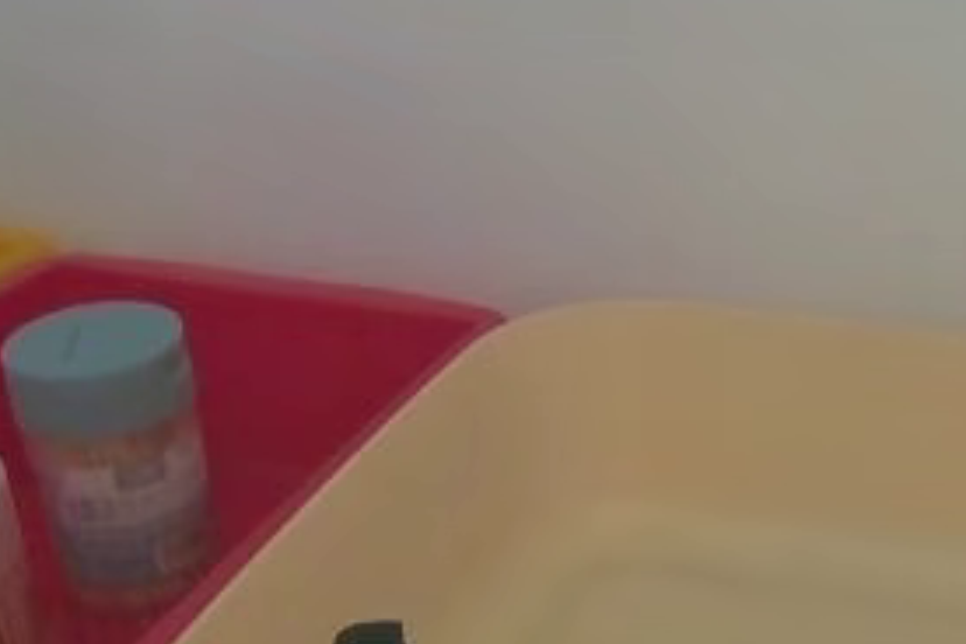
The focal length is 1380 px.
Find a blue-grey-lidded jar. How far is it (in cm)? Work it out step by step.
Location: (99, 379)
Edge pixels: (83, 305), (149, 602)
Size in pixels = sqrt((149 - 83)**2 + (602 - 305)**2) = 304 px
True size ~ 8.8 cm
Depth = focal length * true size / size in pixels = 1380 * 8.8 / 304 = 39.9 cm
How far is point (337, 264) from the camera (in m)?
0.50
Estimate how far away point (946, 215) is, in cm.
42.5
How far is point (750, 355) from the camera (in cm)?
41.4
